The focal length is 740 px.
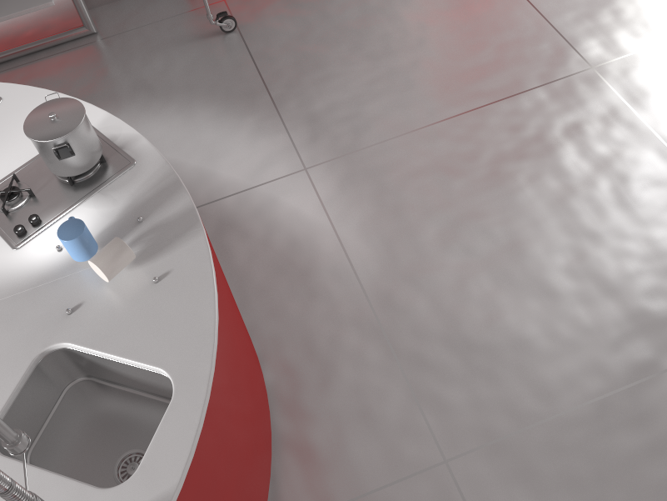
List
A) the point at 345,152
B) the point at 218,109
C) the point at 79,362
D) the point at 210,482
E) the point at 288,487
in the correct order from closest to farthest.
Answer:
the point at 210,482
the point at 79,362
the point at 288,487
the point at 345,152
the point at 218,109

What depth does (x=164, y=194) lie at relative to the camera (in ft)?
7.32

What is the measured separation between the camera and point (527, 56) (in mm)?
3707

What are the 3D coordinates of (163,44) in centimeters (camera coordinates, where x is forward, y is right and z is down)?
(413, -96, -116)

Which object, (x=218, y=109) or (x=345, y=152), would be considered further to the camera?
(x=218, y=109)

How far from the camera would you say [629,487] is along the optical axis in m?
2.43

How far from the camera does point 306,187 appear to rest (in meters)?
3.36

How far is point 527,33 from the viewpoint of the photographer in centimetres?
381

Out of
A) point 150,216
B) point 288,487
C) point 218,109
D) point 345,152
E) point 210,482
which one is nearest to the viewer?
point 210,482

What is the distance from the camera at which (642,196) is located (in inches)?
122

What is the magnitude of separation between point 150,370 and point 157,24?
290 cm

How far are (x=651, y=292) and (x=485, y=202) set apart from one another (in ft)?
2.48

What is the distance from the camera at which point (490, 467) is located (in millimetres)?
2518

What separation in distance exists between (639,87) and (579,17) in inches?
23.0

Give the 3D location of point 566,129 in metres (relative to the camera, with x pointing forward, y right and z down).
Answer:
(3.38, 1.07, -0.55)

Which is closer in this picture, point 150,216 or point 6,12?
point 150,216

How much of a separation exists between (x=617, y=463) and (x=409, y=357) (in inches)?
31.1

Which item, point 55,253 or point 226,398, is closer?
point 226,398

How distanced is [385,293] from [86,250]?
1.29m

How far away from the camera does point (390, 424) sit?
2648 millimetres

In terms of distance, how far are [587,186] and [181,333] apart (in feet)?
6.56

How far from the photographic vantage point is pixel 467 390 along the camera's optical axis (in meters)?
2.69

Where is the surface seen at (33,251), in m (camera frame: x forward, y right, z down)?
(2.16, -0.88, 0.00)
